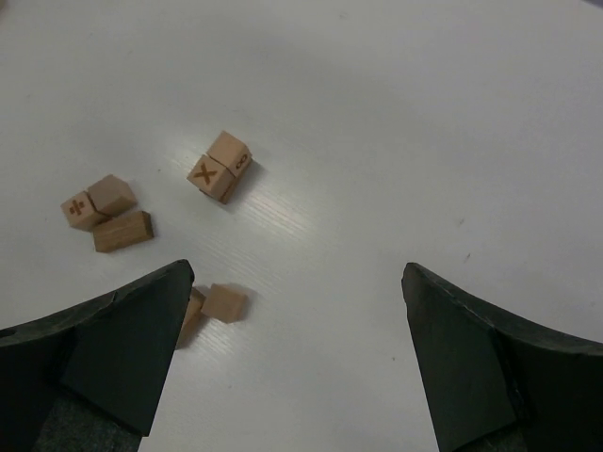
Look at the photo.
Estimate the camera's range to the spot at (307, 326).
About 36.8 centimeters.
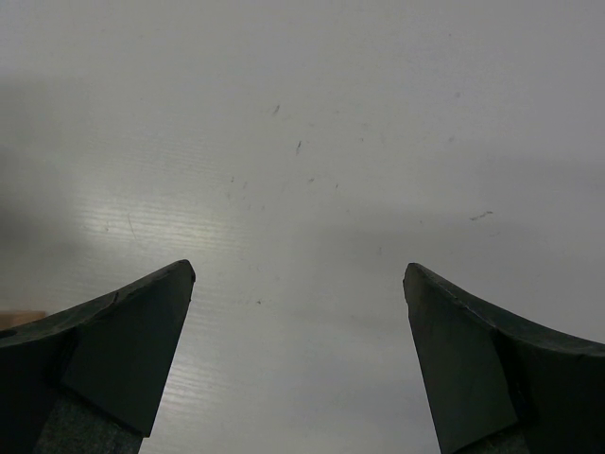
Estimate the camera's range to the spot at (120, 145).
About 29.2 centimeters.
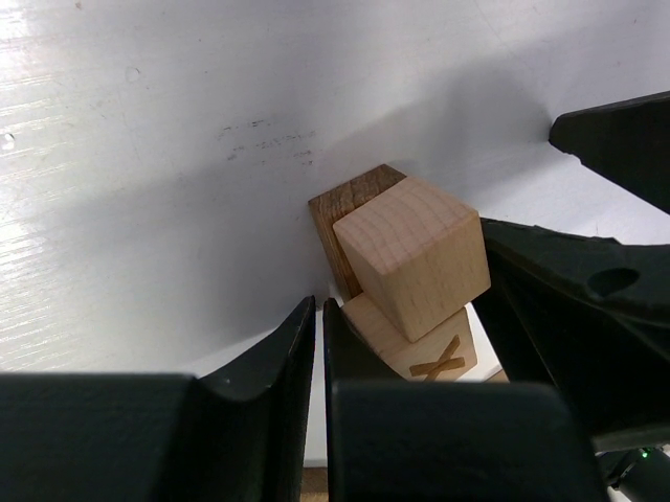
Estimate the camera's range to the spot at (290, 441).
About 7.2 centimeters.
